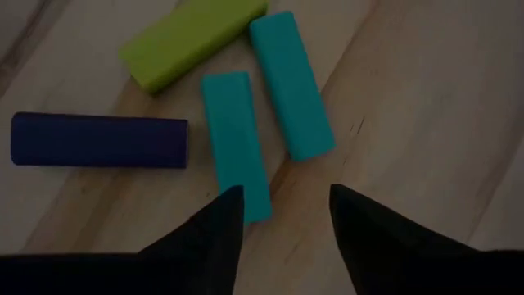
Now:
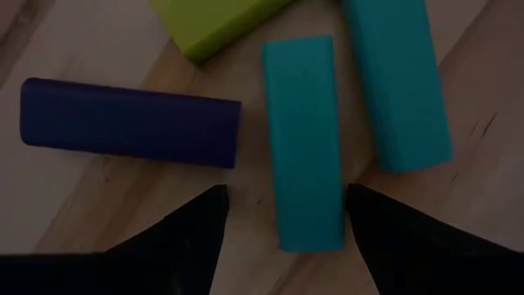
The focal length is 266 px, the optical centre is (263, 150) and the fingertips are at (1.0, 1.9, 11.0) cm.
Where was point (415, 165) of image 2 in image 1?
[311, 154]
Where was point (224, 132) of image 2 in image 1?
[176, 142]
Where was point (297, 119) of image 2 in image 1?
[227, 129]
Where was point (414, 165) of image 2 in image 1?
[310, 154]
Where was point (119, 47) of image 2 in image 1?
[90, 84]
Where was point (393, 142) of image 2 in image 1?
[295, 140]
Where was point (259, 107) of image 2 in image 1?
[200, 123]
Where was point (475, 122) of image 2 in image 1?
[352, 123]
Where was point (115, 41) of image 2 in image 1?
[85, 79]
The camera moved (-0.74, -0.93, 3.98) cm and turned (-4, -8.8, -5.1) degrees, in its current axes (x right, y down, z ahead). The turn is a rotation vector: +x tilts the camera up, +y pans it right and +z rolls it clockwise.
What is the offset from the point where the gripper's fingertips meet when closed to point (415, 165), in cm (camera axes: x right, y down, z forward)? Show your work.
In image 1: (311, 154)
Lens distortion: small
Corrected for the turn = (311, 154) rotated by (4, 8.8, 5.1) degrees = (355, 141)
Parallax in x = 355 - 415 = -60 px
Pixels from centre = 355 - 263 = 92 px
Depth = (focal length × move right - pixels from centre × move ahead) / parallax = (266 × (-0.74) - 92 × 3.98) / (-60) = (-196.84 - 366.16) / (-60) = -563 / (-60) = 9.4 cm
Right of the camera = (x - centre x) × depth / focal length = (415 - 263) × 9.4 / 266 = 5.4 cm
Down from the camera = (y - centre y) × depth / focal length = (165 - 150) × 9.4 / 266 = 0.5 cm
From the fingertips = (right, down, depth) - fingertips = (5.4, 0.5, 9.4) - (1.0, 1.9, 11.0) = (4.4, -1.4, -1.6) cm
Would closing now pinch that exact spot? maybe
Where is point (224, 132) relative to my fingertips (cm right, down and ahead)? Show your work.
In image 1: (176, 142)
Lens distortion: small
Corrected for the turn = (176, 142) rotated by (4, 8.8, 5.1) degrees = (221, 118)
Parallax in y = 118 - 132 = -14 px
Pixels from centre = 118 - 150 = -32 px
Depth = (focal length × move down - pixels from centre × move ahead) / parallax = (266 × (-0.93) - (-32) × 3.98) / (-14) = (-247.38 - (-127.36)) / (-14) = -120.02 / (-14) = 8.6 cm
Right of the camera = (x - centre x) × depth / focal length = (224 - 263) × 8.6 / 266 = -1.3 cm
Down from the camera = (y - centre y) × depth / focal length = (132 - 150) × 8.6 / 266 = -0.6 cm
From the fingertips = (right, down, depth) - fingertips = (-1.3, -0.6, 8.6) - (1.0, 1.9, 11.0) = (-2.3, -2.5, -2.4) cm
Would closing now pinch that exact spot? no
